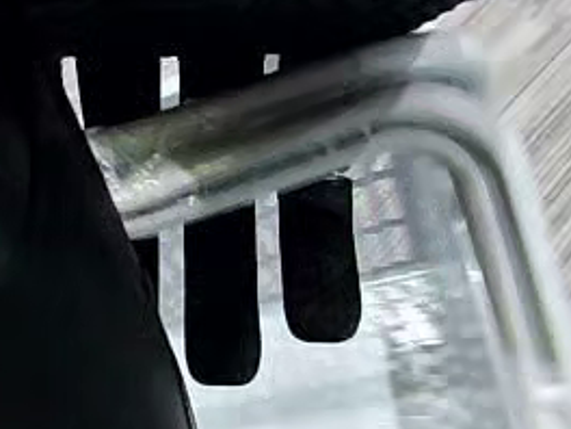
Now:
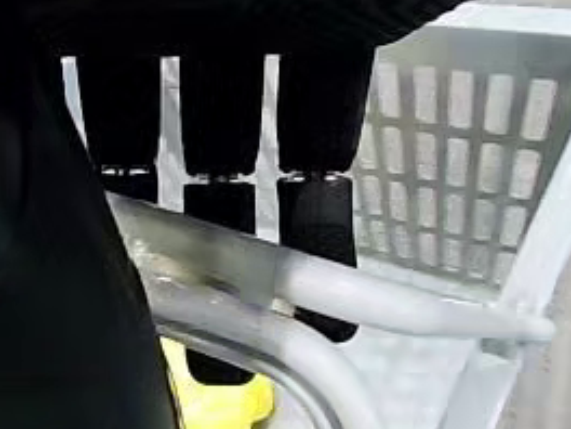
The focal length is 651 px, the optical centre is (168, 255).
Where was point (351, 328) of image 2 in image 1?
moved
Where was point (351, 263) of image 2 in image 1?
moved
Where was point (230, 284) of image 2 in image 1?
moved
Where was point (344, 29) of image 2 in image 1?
on the gripper
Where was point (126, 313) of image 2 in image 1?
on the gripper
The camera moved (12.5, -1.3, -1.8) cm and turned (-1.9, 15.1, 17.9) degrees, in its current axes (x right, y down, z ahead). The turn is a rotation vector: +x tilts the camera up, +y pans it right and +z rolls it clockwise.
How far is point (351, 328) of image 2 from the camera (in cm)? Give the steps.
In image 1: it moved, so can't triangulate
Depth by eye ≈ 14.3 cm
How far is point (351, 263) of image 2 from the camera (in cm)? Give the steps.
In image 1: it moved, so can't triangulate
Depth by eye ≈ 14.0 cm
